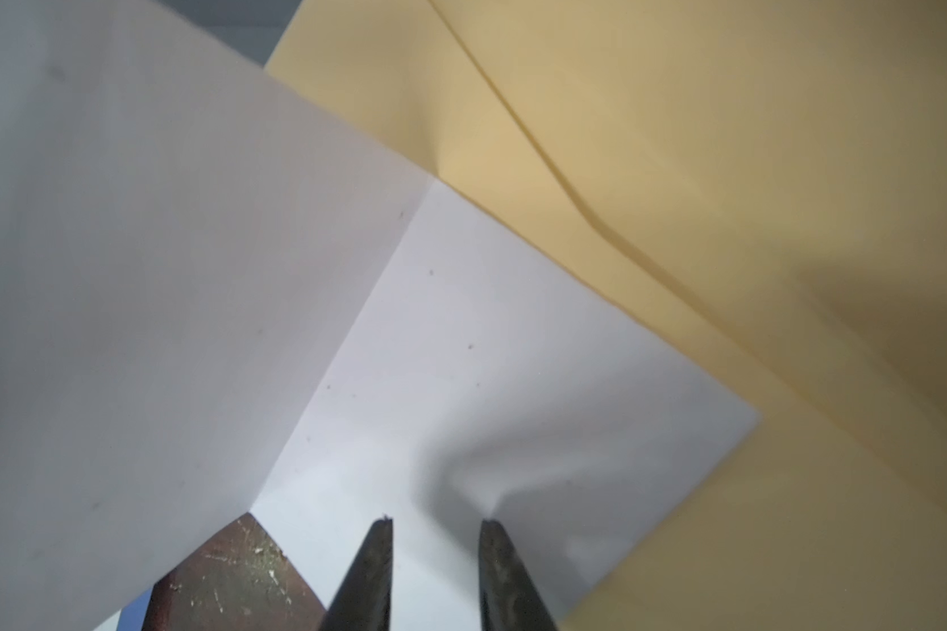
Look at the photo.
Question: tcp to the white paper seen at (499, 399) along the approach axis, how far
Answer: For the fingertips to be even with the white paper seen at (499, 399), the arm must advance 1.8 centimeters.

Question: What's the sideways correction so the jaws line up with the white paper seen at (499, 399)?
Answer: Measured sideways from the fingers, the position of the white paper seen at (499, 399) is 1.6 centimeters right.

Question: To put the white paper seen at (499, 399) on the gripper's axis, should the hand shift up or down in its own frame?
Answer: In the end effector's frame, pointing straight at the white paper seen at (499, 399) requires the gripper to move up.

